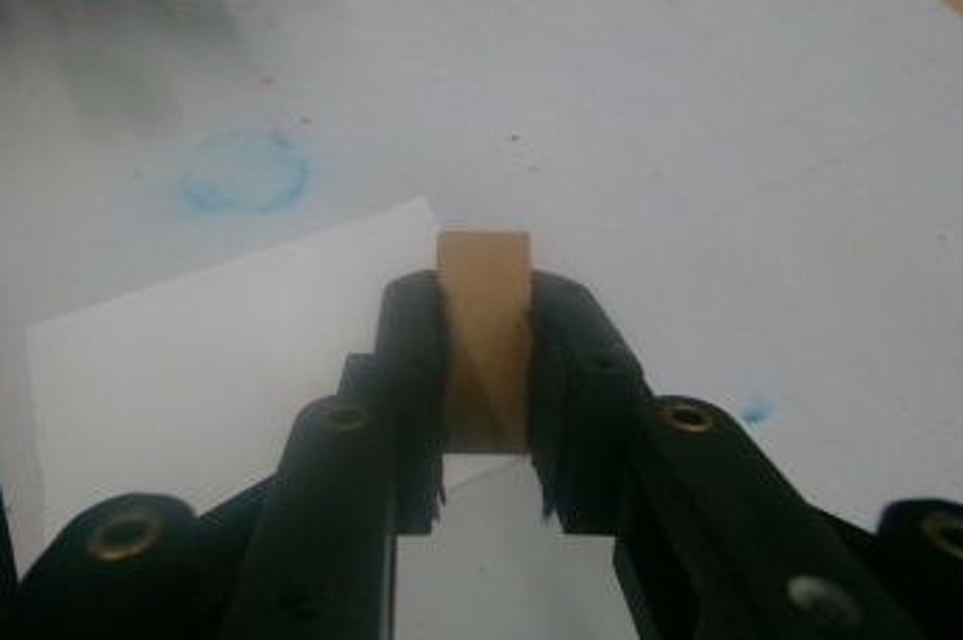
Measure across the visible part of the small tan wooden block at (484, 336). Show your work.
True size ≈ 3.8 cm
Edge pixels: (484, 232), (484, 452)
Apparent size = 452 − 232 = 220 px
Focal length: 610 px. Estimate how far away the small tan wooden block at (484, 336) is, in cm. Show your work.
Distance = focal length × true size / apparent size = 610 × 3.8 / 220 = 10.5 cm
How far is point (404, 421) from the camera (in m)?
0.078
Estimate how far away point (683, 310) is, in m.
0.225
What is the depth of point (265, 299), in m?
0.215
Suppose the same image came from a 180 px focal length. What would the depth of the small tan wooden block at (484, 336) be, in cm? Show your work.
Distance = focal length × true size / apparent size = 180 × 3.8 / 220 = 3.1 cm
